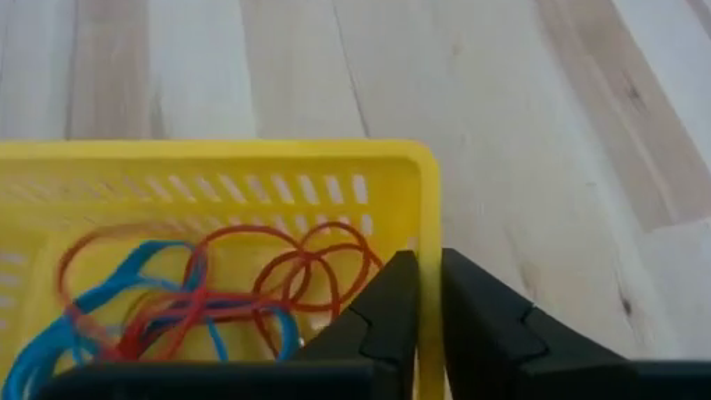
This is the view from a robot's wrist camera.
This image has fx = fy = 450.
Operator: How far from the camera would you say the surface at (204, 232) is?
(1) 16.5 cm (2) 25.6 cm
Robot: (1) 16.5 cm
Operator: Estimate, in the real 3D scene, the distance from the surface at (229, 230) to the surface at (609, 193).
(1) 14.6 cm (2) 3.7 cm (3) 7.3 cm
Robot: (1) 14.6 cm
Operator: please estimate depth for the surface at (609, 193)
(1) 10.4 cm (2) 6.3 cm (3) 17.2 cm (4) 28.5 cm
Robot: (3) 17.2 cm
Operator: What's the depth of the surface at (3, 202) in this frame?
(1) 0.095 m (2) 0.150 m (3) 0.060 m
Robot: (2) 0.150 m
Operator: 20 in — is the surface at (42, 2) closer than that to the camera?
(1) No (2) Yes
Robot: (2) Yes
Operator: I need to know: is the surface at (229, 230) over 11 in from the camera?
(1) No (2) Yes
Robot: (1) No
